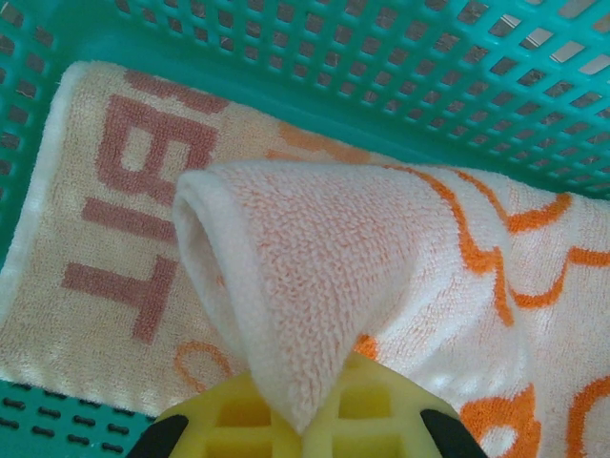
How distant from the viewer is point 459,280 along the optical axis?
12.0 centimetres

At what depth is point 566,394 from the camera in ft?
0.51

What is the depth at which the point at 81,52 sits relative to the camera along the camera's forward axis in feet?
0.50

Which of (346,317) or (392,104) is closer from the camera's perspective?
(346,317)

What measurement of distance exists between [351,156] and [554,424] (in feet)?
0.45

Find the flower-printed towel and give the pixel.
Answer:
[315, 259]

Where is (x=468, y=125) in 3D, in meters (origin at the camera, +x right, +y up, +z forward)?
(0.071, 0.044, 0.156)

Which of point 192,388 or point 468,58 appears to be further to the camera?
point 192,388

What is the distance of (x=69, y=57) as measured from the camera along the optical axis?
5.93 inches

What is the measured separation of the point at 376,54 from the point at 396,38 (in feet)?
0.04

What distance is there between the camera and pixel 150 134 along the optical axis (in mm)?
145

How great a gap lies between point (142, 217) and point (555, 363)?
17.7 cm

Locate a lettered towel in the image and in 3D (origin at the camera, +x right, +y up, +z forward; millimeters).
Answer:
(125, 191), at (-68, 15, 145)

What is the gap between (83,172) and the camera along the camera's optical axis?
0.465 ft

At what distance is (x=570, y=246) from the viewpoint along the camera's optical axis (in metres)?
0.15

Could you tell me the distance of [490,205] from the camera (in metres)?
0.14

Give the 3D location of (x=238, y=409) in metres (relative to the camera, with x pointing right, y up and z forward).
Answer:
(-0.011, -0.033, 0.068)

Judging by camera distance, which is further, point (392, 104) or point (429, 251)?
point (392, 104)

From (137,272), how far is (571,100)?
0.17 m
